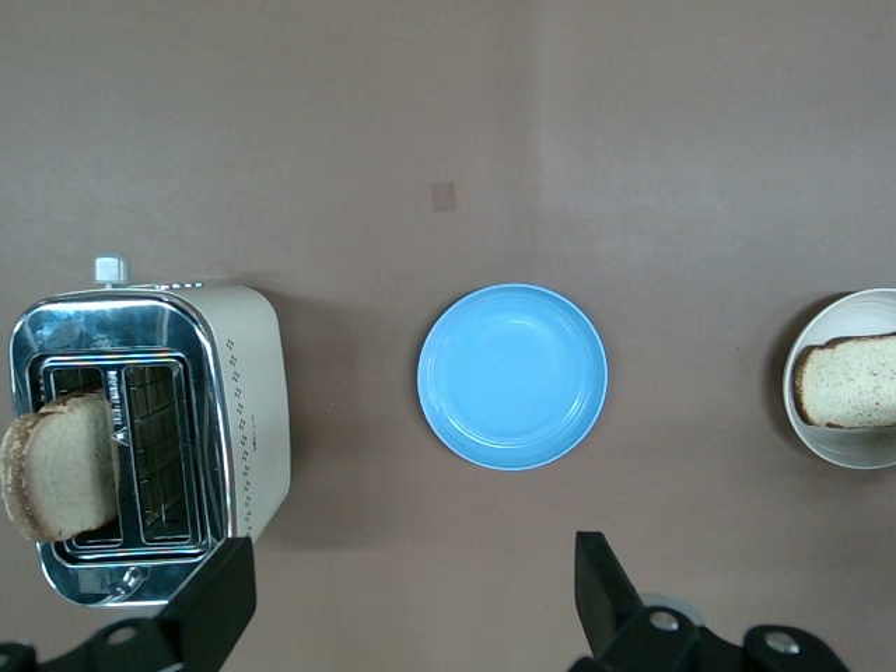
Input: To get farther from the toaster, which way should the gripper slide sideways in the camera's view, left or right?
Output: right
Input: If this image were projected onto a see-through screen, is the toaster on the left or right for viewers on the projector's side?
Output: left
